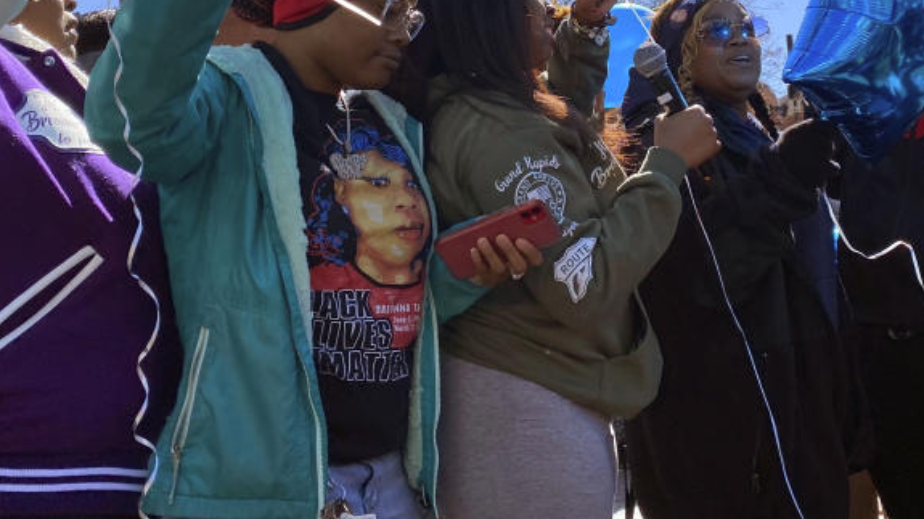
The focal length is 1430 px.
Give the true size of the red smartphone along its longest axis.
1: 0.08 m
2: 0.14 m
2
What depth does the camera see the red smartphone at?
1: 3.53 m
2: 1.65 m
2
